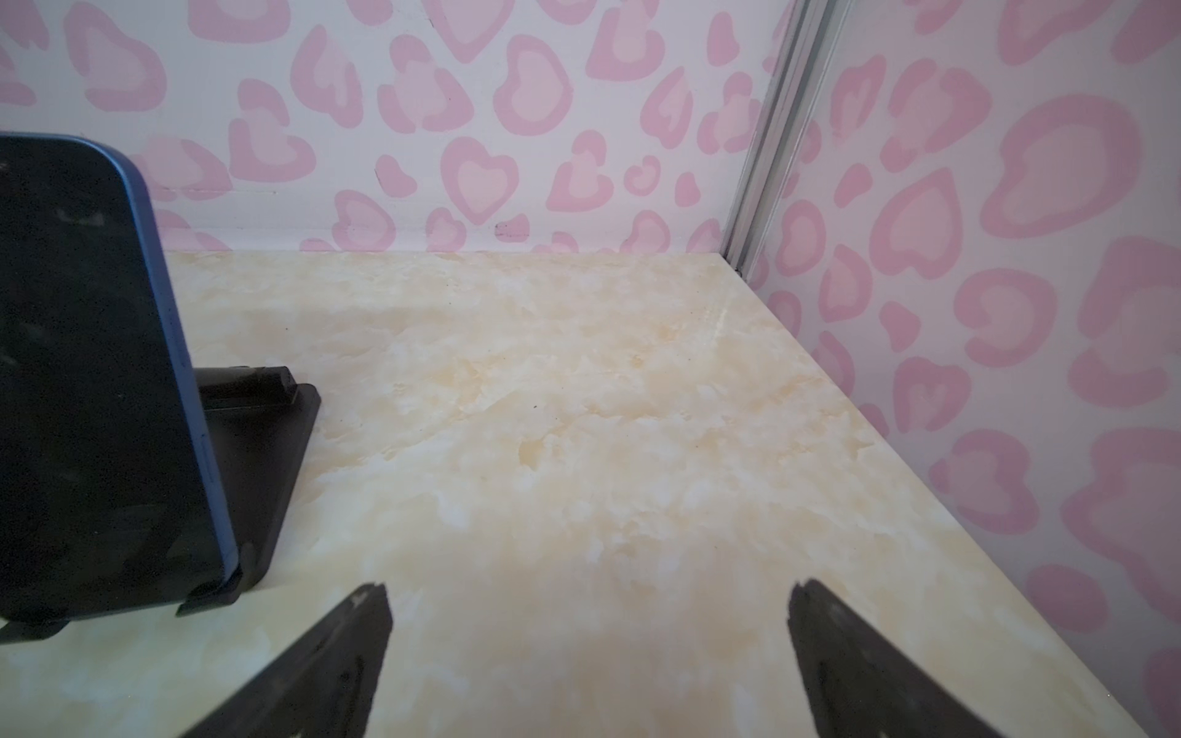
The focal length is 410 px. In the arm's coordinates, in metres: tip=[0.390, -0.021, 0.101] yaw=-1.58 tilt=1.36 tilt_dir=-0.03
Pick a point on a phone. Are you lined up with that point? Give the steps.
Phone: pixel (117, 531)
Spot straight below the gripper: (561, 725)
Error right in the picture ≈ -0.157 m
Error up in the picture ≈ 0.037 m
Picture right, in the arm's axes = (cos(yaw), sin(yaw)) = (cos(-1.58), sin(-1.58)) = (-0.009, -1.000)
Picture up, in the arm's axes = (-sin(yaw), cos(yaw)) = (1.000, -0.009)
Move = error right · picture right + error up · picture up = -0.157 · (-0.009, -1.000) + 0.037 · (1.000, -0.009) = (0.038, 0.157) m
Goal = tip + move = (0.390, -0.021) + (0.038, 0.157) = (0.428, 0.136) m
Length of the move = √(0.038² + 0.157²) = 0.162 m
Lined up (within 0.02 m)? 0.162 ≥ 0.02, so no
